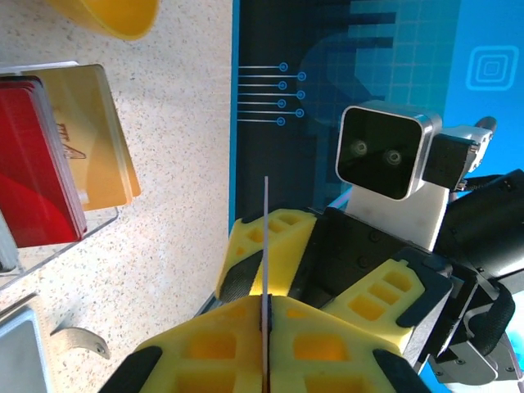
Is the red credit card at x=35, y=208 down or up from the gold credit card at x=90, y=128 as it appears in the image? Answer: Down
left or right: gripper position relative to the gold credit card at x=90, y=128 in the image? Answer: Right
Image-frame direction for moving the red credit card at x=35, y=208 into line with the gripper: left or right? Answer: Right
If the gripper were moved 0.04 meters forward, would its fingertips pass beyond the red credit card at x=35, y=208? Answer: No
